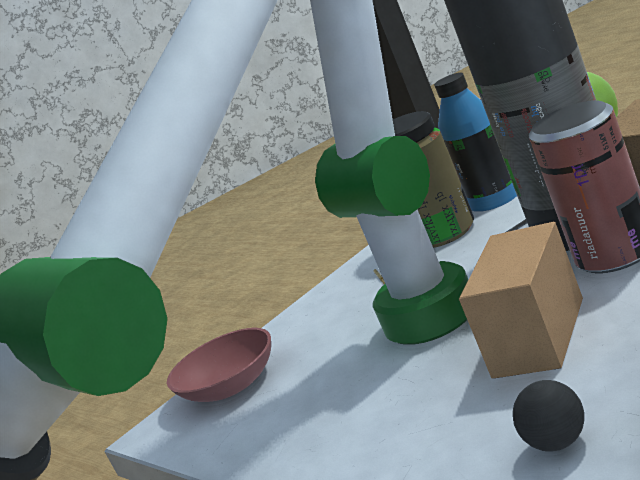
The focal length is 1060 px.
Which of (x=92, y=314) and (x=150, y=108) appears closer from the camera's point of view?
(x=92, y=314)

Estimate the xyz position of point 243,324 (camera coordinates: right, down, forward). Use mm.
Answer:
(-217, 240, 3005)

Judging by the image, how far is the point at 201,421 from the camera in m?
0.88

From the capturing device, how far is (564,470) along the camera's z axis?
0.62m

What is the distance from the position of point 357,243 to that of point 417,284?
238.4 cm

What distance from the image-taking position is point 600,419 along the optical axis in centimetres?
65.6

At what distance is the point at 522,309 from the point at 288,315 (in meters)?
0.34

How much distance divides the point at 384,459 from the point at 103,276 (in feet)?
1.02

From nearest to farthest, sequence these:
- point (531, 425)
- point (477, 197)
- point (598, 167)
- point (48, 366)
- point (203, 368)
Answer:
point (48, 366), point (531, 425), point (598, 167), point (203, 368), point (477, 197)

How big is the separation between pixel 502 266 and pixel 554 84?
6.97 inches

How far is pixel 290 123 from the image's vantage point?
175.33 inches

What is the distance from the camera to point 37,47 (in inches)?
159.11

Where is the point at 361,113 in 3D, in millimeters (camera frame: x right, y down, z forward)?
(32, -96, 805)

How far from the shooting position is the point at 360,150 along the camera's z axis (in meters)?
0.81

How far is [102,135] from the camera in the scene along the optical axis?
13.738 feet

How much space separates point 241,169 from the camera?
4.41 m

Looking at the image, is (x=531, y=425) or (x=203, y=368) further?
(x=203, y=368)
